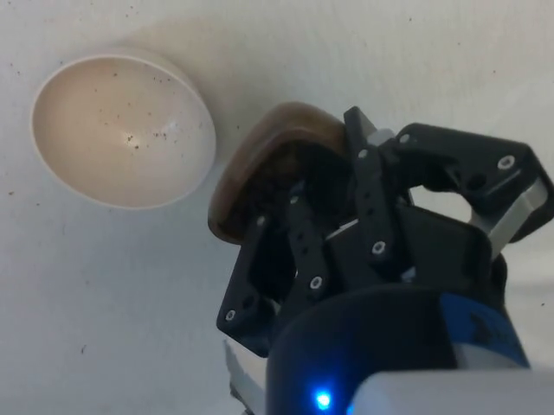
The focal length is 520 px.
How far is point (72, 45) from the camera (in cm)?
36.3
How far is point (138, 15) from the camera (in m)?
0.35
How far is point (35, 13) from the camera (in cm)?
34.7
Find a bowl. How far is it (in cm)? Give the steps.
Pixel: (122, 129)
Endpoints: (85, 55), (160, 205)
Span in pixels = sqrt((160 - 85)^2 + (205 - 55)^2) = 168 px
Physical span ≈ 11.8 cm
Depth = focal length * physical span / span in pixels = 520 * 11.8 / 168 = 36.5 cm
